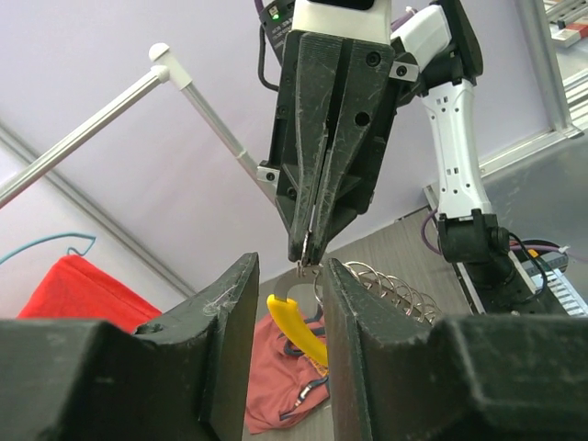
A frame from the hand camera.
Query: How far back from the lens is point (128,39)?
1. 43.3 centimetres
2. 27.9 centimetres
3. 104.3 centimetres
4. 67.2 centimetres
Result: 4
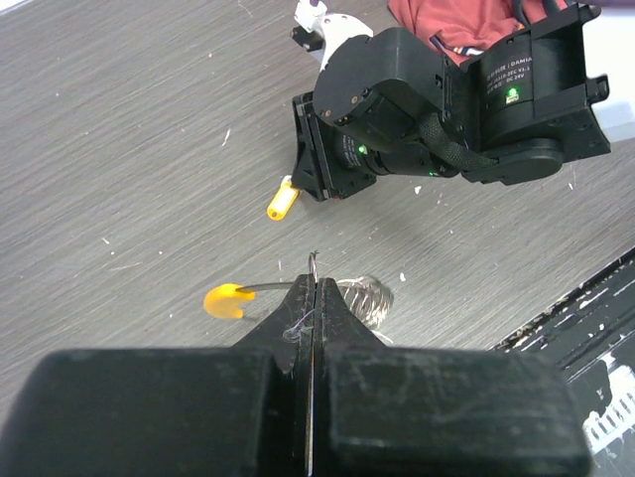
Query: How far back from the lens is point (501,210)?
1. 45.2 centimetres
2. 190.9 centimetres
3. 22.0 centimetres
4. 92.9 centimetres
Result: 1
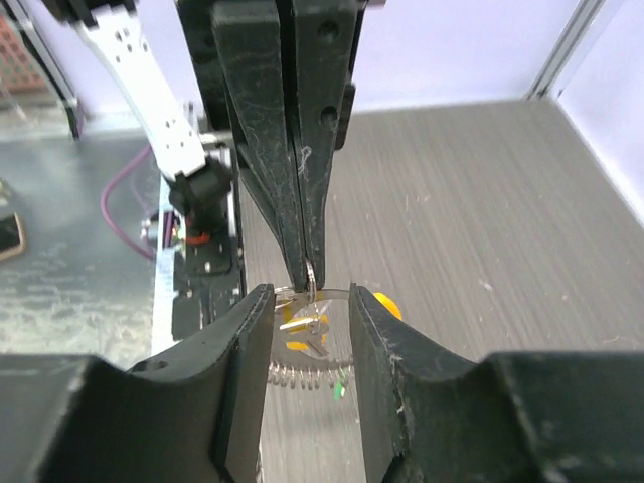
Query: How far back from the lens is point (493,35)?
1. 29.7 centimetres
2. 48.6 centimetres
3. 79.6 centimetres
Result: 3
